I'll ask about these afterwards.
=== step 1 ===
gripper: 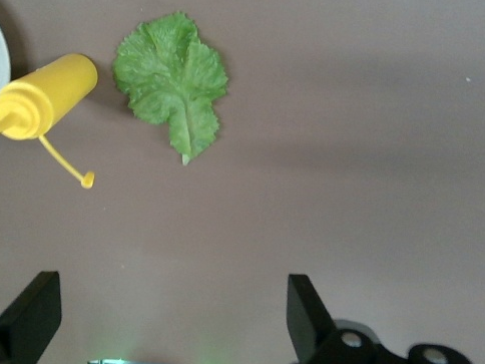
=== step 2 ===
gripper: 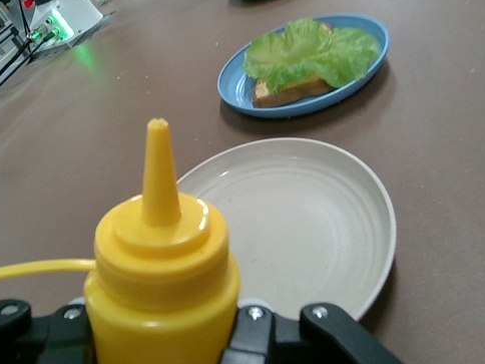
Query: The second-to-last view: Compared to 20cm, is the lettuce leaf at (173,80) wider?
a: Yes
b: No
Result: b
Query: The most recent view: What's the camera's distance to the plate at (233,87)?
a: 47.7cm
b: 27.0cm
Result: a
